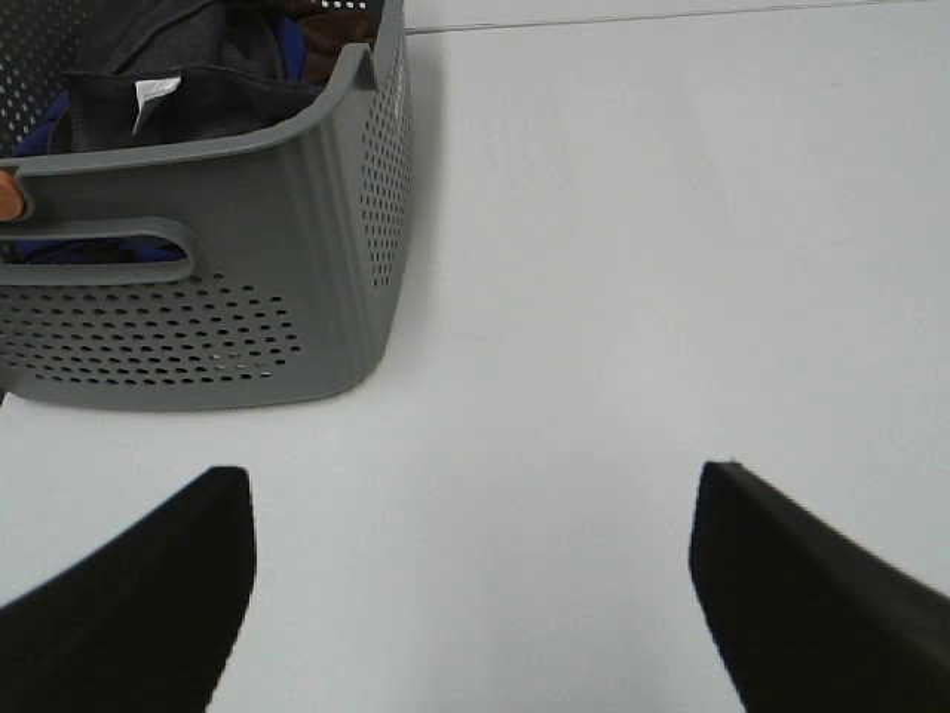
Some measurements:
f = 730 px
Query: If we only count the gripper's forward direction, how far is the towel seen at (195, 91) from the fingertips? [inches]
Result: 13.8 in
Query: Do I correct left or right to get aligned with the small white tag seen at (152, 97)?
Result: left
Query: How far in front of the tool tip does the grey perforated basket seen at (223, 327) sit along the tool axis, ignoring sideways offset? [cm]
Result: 23.6 cm
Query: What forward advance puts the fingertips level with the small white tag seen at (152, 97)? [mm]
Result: 331 mm
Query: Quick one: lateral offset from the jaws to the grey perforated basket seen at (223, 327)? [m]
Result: 0.118 m to the left
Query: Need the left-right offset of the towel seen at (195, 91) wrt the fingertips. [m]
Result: 0.156 m to the left
